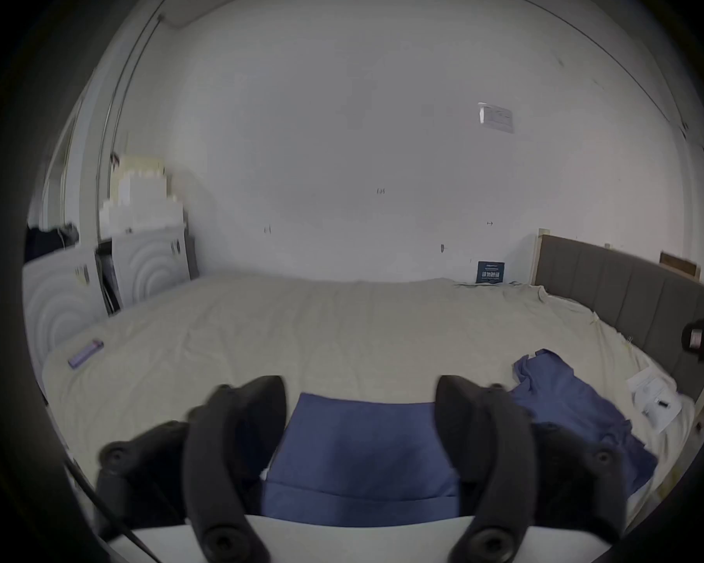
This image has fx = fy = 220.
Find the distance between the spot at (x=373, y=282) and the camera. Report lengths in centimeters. 108.8 centimeters
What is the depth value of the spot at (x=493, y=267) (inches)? 42.7 inches
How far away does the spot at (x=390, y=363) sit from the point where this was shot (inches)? 18.8 inches
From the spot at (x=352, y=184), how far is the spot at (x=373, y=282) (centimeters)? 52.3 centimeters
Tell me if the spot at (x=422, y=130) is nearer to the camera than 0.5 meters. no
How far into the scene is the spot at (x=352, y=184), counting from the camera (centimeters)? 107.5 centimeters
